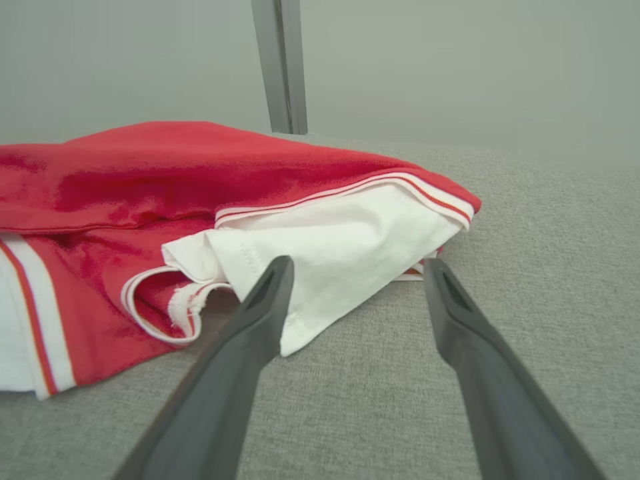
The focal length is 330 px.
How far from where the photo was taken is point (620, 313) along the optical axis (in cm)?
17.1

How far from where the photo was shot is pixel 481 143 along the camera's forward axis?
2.001 ft

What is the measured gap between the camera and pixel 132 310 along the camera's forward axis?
0.154 metres

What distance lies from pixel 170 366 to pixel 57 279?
2.84 inches

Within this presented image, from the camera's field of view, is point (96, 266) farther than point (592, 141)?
No

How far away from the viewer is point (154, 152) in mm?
203

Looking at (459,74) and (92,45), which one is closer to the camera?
(459,74)

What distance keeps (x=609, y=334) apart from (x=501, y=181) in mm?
156

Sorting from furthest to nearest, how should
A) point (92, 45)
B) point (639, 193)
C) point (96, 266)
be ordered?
point (92, 45)
point (639, 193)
point (96, 266)

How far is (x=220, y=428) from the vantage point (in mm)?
62

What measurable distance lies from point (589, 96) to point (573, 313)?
55.7 cm

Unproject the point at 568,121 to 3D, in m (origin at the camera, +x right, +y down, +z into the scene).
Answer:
(0.449, -0.215, 0.554)

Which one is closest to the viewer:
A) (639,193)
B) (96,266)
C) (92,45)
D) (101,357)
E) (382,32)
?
(101,357)

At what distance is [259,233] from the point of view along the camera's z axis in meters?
0.169

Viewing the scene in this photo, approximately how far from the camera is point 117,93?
68.2 centimetres

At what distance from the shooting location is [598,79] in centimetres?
50.2

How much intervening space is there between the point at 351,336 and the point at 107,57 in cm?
74.2

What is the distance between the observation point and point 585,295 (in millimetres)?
181

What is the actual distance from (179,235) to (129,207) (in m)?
0.039

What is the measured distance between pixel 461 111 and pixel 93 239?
593 millimetres

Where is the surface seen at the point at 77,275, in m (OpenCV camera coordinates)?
(-0.127, 0.018, 0.180)

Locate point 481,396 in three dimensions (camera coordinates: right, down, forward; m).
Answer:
(0.033, 0.032, 0.065)

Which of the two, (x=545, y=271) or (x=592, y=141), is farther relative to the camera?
(x=592, y=141)
